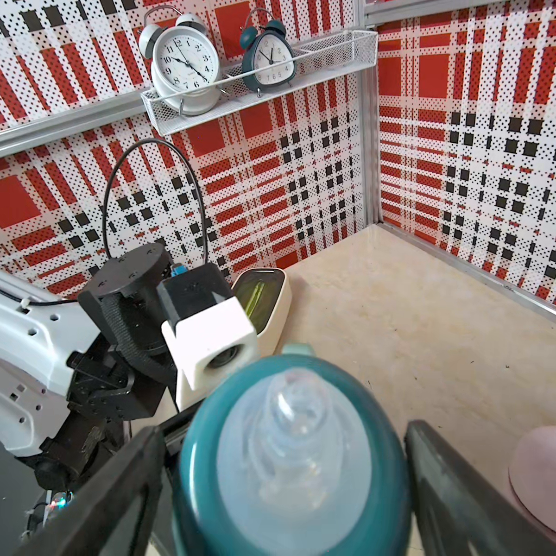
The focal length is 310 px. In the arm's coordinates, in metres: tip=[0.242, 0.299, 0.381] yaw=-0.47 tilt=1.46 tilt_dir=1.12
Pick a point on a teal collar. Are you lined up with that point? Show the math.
Teal collar: pixel (203, 485)
Where the gripper would land, going straight down: below the image
Error right in the image ≈ -0.016 m
Error up in the image ≈ -0.015 m, ignoring height (the point only appears above the landing spot because of the viewpoint)
Image right, in the arm's axes = (cos(yaw), sin(yaw)) = (cos(-0.47), sin(-0.47)) = (0.892, -0.453)
Image up, in the arm's axes = (-sin(yaw), cos(yaw)) = (0.453, 0.892)
Move = error right × image right + error up × image up = -0.016 × (0.892, -0.453) + (-0.015) × (0.453, 0.892) = (-0.021, -0.006) m
New position = tip + move = (0.242, 0.299) + (-0.021, -0.006) = (0.221, 0.293) m
Length of the move = √((-0.021)² + (-0.006)²) = 0.022 m
Lined up (within 0.02 m)? 0.022 ≥ 0.02, so no
